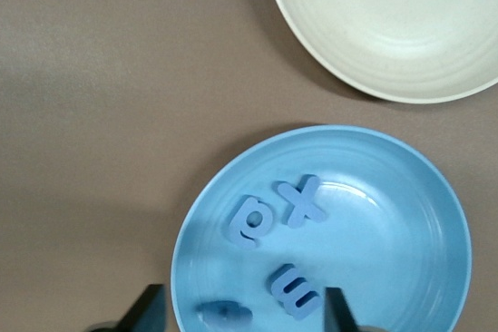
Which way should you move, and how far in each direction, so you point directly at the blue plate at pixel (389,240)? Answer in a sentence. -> You'd go 9.7cm to the right and 1.0cm up.
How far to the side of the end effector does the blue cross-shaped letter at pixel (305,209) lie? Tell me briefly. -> 3.6cm to the right.
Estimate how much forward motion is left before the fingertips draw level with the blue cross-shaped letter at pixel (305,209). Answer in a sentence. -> It's 7.2cm.
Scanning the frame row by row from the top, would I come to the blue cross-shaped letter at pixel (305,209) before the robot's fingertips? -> Yes.
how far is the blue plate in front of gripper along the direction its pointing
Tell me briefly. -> 8.4cm more.
